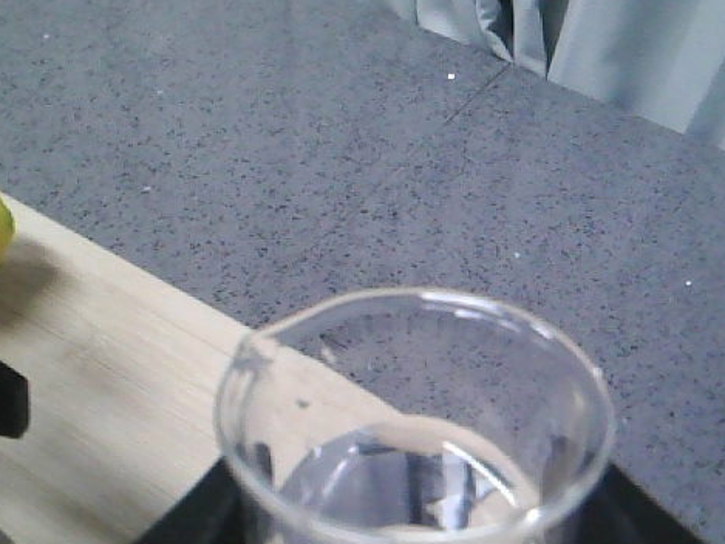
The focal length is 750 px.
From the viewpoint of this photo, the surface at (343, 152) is 45 cm away.
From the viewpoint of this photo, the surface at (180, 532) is 9 cm away.
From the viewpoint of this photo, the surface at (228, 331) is 32 cm away.
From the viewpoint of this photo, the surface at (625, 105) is 53 cm away.
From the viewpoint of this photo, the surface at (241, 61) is 51 cm away.
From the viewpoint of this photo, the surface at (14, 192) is 40 cm away.
